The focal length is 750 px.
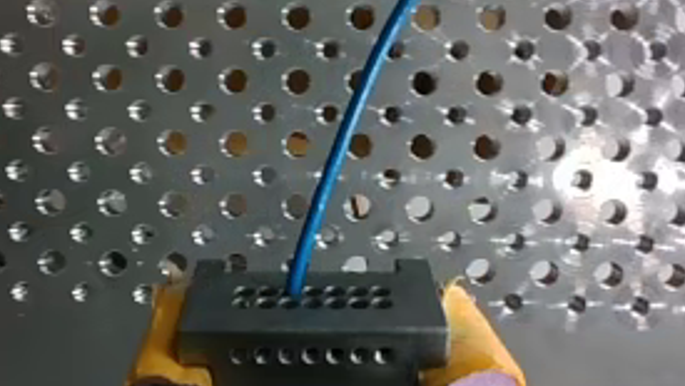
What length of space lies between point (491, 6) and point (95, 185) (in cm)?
13.7

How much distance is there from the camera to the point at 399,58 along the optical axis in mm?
237

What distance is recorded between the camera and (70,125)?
0.24 meters

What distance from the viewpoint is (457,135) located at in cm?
24.0

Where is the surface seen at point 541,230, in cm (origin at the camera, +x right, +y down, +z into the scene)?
(6.3, 1.2, 24.3)

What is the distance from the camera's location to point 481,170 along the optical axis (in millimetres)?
241

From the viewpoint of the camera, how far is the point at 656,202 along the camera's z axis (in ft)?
0.80

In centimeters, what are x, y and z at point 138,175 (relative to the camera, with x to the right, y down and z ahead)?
(-6.6, -0.6, 24.1)

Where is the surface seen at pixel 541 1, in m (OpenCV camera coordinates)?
(0.061, -0.059, 0.236)

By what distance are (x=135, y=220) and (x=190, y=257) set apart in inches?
0.84

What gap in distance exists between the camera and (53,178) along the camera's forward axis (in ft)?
0.78

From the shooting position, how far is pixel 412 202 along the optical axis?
0.24 m

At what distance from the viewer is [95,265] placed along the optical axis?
241 millimetres

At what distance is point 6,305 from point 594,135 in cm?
19.7

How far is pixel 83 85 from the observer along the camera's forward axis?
0.772 ft

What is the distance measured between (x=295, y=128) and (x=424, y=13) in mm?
54

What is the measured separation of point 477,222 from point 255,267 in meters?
0.07

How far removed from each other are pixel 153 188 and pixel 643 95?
157 millimetres
